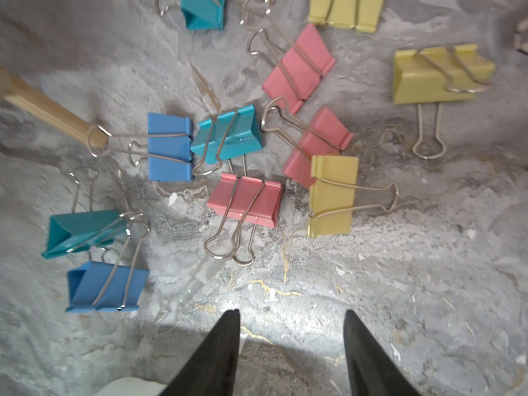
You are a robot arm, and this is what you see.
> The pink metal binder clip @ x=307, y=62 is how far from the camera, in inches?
6.3 inches
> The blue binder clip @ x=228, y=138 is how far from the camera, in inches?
6.6 inches
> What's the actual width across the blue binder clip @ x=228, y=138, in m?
0.034 metres
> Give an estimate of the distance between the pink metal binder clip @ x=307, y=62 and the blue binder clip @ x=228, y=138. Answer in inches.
3.0 inches
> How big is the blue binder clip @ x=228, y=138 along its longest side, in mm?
57 millimetres
